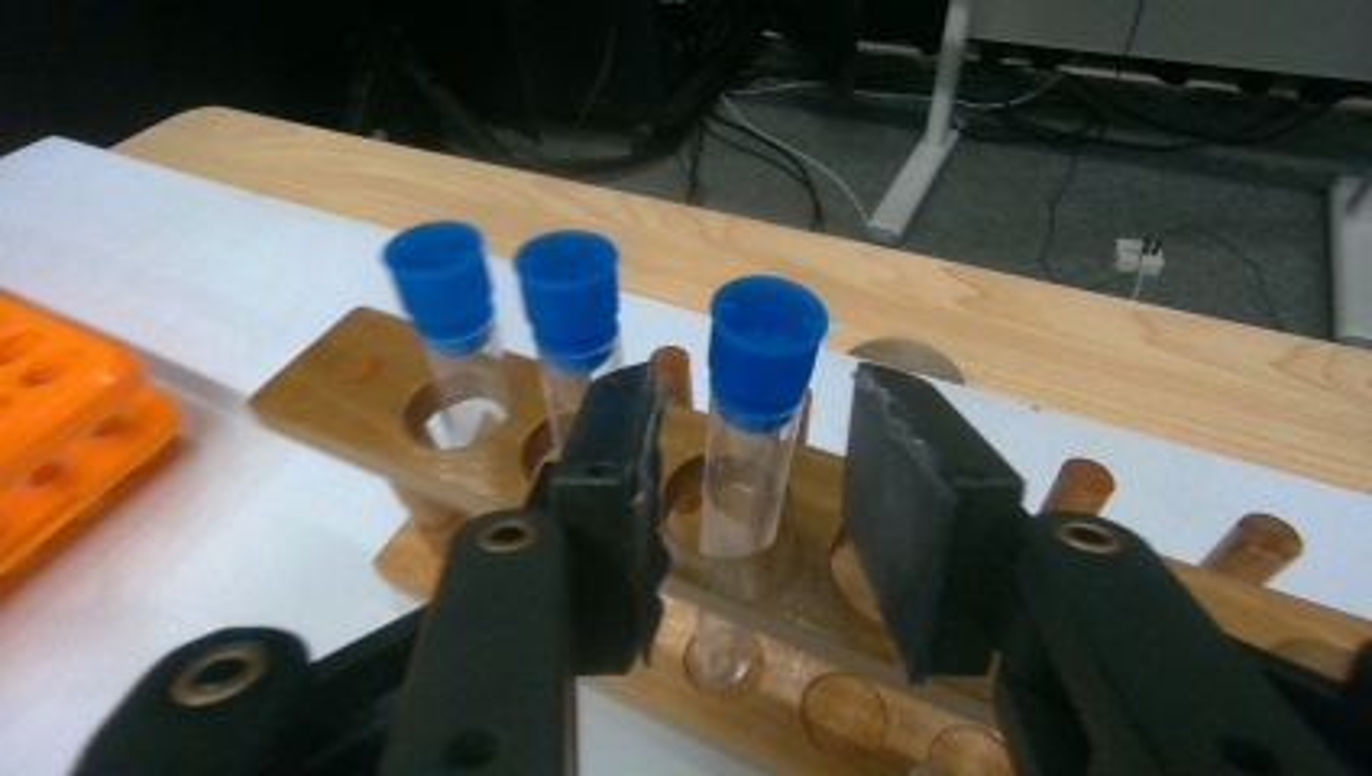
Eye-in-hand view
**Give the blue-capped tube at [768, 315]'s coordinates in the camera frame, in inches, with axes x forward, y left, z up.**
(3.8, -0.5, 0.4)

